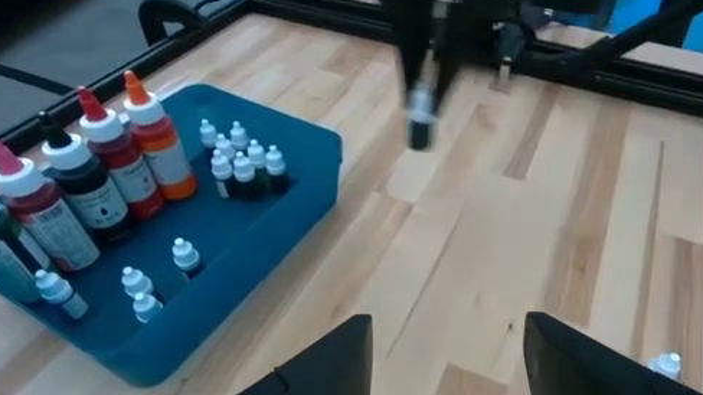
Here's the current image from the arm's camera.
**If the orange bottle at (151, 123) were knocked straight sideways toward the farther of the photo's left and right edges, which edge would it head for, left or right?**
right

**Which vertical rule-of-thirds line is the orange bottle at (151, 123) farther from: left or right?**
right

